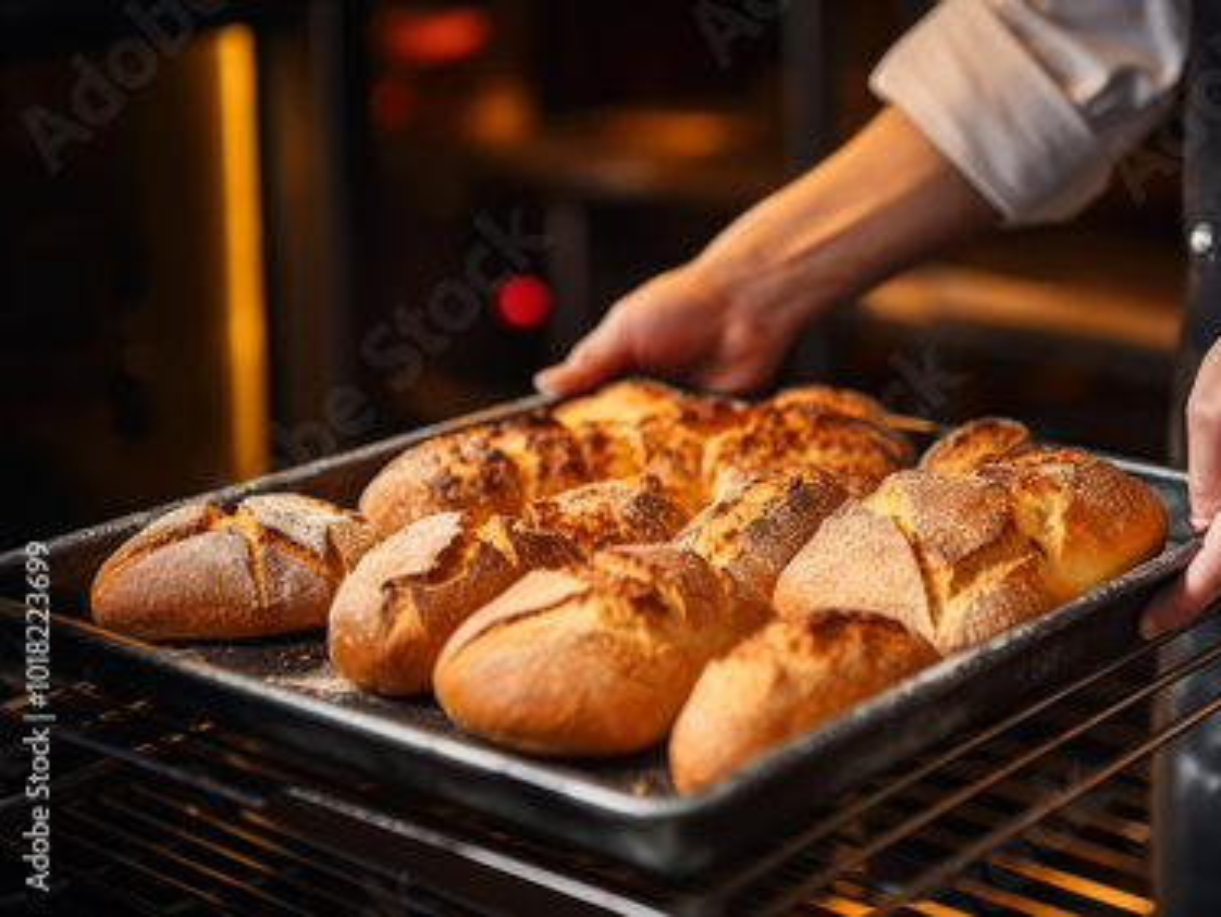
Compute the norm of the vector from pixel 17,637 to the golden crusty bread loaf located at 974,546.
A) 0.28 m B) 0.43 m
B) 0.43 m

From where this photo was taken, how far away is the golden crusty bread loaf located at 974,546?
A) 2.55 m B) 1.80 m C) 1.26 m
C) 1.26 m

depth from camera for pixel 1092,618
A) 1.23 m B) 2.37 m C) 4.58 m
A) 1.23 m

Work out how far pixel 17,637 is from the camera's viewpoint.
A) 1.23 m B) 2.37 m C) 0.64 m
A) 1.23 m

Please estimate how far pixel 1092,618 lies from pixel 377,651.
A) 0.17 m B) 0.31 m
B) 0.31 m

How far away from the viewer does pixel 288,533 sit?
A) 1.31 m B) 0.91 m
A) 1.31 m

